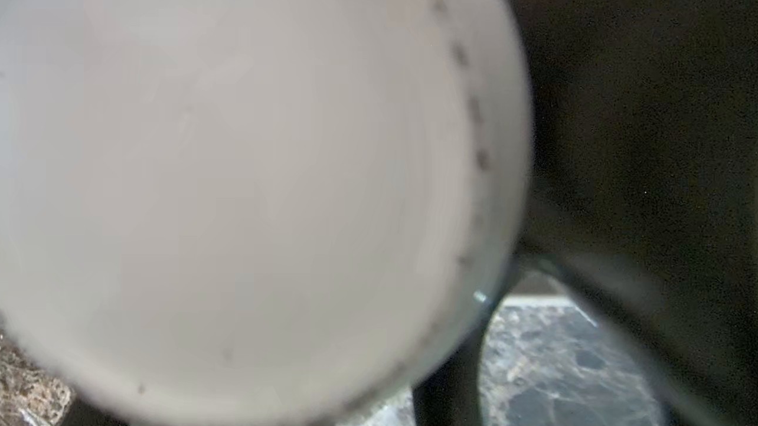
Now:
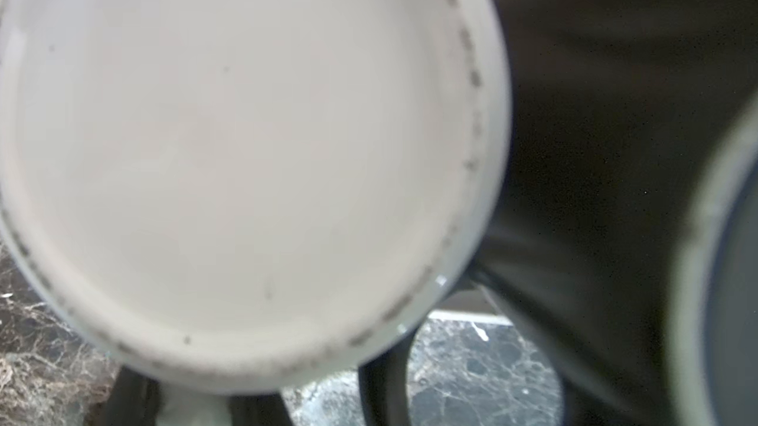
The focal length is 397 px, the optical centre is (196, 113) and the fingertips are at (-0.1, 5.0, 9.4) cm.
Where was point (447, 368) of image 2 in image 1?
[549, 364]
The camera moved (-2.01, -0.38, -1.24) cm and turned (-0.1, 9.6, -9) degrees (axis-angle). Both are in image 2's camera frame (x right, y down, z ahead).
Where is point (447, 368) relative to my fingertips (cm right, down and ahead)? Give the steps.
In image 1: (549, 364)
Lens distortion: small
With the camera's turn undone = (549, 364) rotated by (0.1, -9.6, 9) degrees = (408, 377)
Shift in x = 408 − 447 = -39 px
Pixels from centre = 408 − 196 = 212 px
Depth = (focal length × move right − pixels from centre × move ahead) / shift = (397 × (-2.01) − 212 × (-1.24)) / (-39) = (-797.97 − (-262.88)) / (-39) = -535.09 / (-39) = 13.7 cm
Right of the camera ≈ 8.7 cm
Down from the camera ≈ 8.3 cm
From the fingertips = (right, down, depth) − fingertips = (8.7, 8.3, 13.7) − (-0.1, 5.0, 9.4) = (8.8, 3.3, 4.3) cm
Between the fingers? no
